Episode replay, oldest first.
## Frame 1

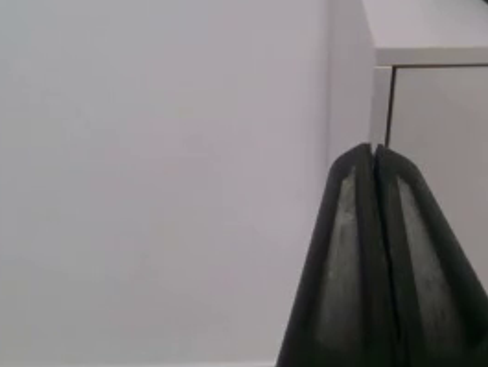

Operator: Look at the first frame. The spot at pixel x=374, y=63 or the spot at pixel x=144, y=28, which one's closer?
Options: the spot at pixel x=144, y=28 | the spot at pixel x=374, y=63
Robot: the spot at pixel x=374, y=63
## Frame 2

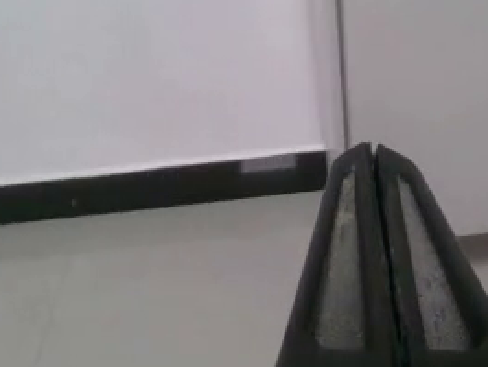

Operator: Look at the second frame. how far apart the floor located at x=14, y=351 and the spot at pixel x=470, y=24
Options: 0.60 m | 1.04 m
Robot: 0.60 m
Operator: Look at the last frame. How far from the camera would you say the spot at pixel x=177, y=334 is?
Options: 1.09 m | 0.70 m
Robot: 0.70 m
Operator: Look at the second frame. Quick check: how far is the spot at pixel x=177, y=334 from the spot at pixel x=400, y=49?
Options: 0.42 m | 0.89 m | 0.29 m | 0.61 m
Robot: 0.42 m
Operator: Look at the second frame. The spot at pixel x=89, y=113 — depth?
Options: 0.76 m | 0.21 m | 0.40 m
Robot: 0.76 m
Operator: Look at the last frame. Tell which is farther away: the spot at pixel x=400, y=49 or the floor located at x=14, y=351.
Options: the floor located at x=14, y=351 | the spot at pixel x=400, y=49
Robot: the floor located at x=14, y=351
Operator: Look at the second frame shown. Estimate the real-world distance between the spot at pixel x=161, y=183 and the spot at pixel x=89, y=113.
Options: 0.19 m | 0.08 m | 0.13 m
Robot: 0.13 m
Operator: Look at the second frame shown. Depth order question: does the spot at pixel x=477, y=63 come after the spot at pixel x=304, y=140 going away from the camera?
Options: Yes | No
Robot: No
